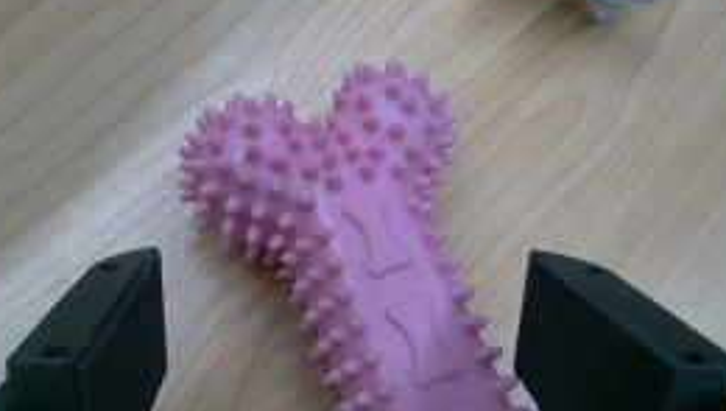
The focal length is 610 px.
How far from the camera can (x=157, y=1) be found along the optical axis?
156mm

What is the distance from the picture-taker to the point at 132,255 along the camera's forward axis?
0.301ft

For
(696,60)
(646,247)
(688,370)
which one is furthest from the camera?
(696,60)

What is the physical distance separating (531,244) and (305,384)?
0.06m

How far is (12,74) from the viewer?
140mm

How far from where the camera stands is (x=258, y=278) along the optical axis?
5.18 inches

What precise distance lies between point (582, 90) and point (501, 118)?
0.082 ft

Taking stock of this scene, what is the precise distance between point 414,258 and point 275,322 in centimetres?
3.7

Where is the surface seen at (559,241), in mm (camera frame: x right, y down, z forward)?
(46, 9, 150)

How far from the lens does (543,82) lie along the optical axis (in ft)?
0.55

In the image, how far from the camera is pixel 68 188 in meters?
0.13

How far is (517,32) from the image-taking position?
0.17m

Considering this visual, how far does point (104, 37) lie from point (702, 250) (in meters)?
0.16

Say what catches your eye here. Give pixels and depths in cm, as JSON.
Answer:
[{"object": "pink spiky rubber bone", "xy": [392, 328], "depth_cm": 10.5}]

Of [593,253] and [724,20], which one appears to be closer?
[593,253]

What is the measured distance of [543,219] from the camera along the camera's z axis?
152 mm

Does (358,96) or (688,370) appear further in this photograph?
(358,96)

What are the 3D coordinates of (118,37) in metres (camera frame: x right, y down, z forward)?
(-0.062, -0.042, 0.149)
